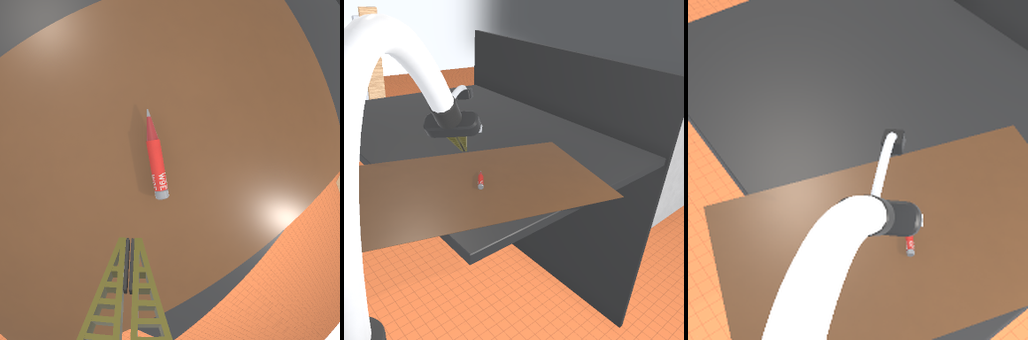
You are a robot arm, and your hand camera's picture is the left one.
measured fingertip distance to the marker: 10.9 centimetres.
